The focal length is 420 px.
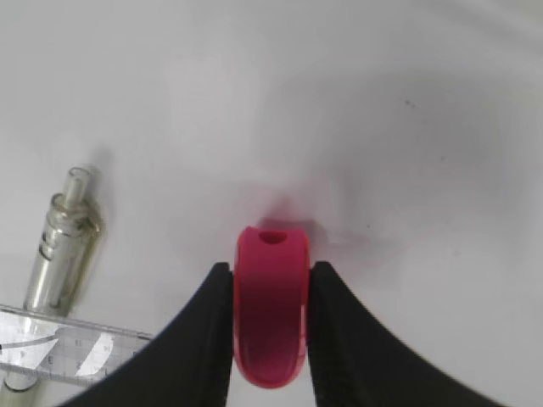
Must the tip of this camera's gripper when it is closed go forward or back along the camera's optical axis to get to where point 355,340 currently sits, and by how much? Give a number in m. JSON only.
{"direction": "back", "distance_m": 0.043}

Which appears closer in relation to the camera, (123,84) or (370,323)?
(370,323)

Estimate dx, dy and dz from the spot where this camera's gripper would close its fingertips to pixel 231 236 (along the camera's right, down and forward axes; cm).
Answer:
(-1.2, -1.0, 1.3)

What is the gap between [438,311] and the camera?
0.140m

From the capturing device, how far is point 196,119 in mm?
119

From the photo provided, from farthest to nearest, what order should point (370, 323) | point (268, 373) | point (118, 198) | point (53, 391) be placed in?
point (53, 391) → point (118, 198) → point (268, 373) → point (370, 323)

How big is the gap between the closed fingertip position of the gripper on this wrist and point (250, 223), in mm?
18

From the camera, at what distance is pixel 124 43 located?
11.2 centimetres

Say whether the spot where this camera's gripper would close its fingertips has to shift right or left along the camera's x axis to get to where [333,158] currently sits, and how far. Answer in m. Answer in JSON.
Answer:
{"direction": "right", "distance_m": 0.019}

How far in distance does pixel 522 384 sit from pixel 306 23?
14.5 centimetres

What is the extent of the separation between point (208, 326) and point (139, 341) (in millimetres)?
74

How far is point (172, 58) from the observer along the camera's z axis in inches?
4.42

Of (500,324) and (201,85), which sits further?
(500,324)

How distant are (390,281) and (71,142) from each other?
108mm

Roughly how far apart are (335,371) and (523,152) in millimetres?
81

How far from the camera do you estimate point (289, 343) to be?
104 mm

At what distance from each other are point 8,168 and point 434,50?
128mm

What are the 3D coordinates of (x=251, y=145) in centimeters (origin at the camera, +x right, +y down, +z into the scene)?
(-0.6, -1.2, 12.1)

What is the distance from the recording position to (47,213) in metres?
0.128

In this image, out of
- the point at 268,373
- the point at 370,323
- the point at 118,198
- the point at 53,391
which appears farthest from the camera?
the point at 53,391

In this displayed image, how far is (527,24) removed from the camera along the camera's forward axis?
0.103m

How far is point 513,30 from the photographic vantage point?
0.104 metres

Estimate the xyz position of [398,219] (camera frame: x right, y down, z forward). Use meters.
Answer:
(0.038, 0.010, 0.127)

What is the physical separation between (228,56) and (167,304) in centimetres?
8.8

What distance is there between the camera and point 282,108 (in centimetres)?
11.6

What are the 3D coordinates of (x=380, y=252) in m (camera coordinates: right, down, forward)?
(0.034, 0.020, 0.132)

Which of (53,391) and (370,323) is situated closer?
(370,323)
